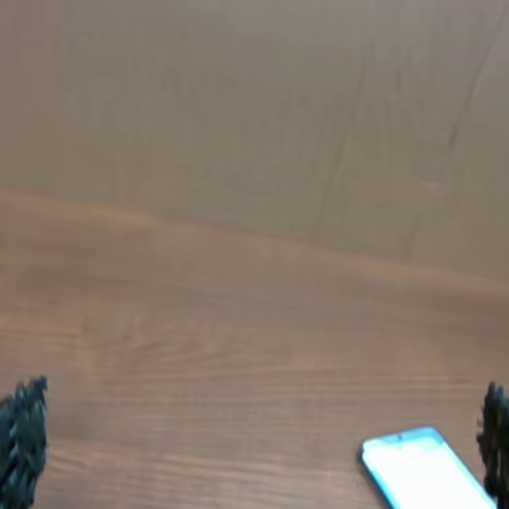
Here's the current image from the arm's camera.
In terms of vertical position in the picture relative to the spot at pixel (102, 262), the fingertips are further down.
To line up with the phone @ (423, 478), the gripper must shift right.
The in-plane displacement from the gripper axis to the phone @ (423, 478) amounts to 11 cm right and 21 cm down.
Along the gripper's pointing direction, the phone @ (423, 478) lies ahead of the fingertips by 15 cm.
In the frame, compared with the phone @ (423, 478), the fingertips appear higher.
